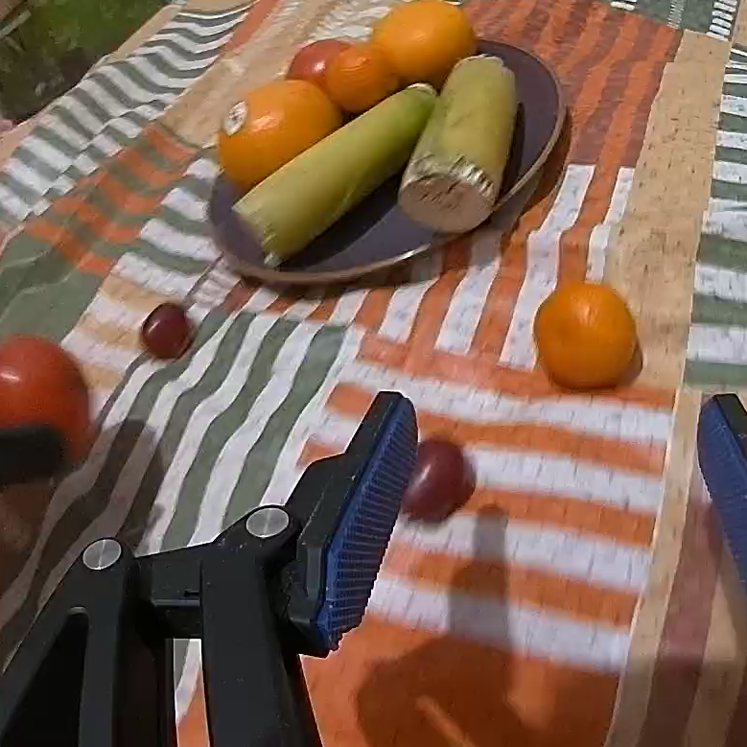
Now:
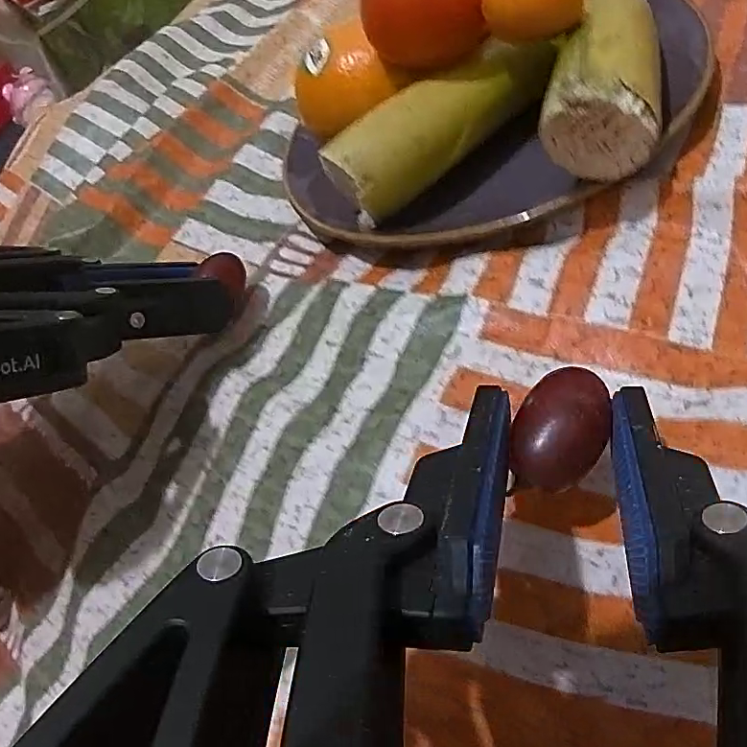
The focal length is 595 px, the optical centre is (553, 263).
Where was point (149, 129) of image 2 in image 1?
[88, 166]
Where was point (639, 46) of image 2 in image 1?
[487, 122]
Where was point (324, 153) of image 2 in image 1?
[238, 207]
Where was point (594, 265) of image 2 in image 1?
[445, 302]
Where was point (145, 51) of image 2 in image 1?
[84, 88]
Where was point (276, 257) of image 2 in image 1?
[200, 289]
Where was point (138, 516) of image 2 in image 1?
[93, 503]
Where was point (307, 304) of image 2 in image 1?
[225, 329]
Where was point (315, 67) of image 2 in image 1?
[233, 127]
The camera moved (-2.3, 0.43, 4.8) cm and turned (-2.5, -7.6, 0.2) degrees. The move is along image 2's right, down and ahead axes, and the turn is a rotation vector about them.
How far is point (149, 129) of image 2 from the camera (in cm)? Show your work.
In image 1: (88, 166)
Lens distortion: too large to triangulate
Depth ≈ 31.1 cm
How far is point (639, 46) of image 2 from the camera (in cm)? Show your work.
In image 1: (487, 122)
Lens distortion: too large to triangulate
Depth ≈ 17.8 cm
